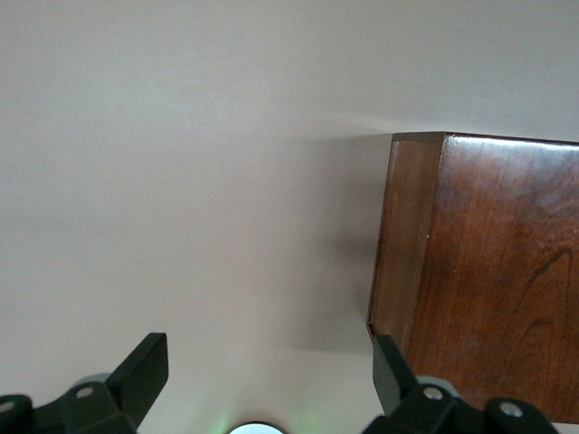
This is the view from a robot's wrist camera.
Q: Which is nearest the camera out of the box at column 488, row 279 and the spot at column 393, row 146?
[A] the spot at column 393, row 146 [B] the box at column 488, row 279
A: B
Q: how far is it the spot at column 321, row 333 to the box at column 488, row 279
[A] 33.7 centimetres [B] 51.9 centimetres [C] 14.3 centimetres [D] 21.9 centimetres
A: A
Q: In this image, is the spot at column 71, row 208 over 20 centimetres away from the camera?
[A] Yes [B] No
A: A
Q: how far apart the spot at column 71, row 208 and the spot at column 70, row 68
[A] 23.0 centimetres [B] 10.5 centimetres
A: A
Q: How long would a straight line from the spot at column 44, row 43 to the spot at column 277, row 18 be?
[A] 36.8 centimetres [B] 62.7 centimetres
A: A
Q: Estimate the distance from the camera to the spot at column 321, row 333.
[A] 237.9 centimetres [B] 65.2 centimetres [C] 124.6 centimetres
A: B
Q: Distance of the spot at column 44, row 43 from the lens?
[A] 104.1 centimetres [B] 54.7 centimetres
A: B
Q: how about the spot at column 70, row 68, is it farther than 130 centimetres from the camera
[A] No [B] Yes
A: A
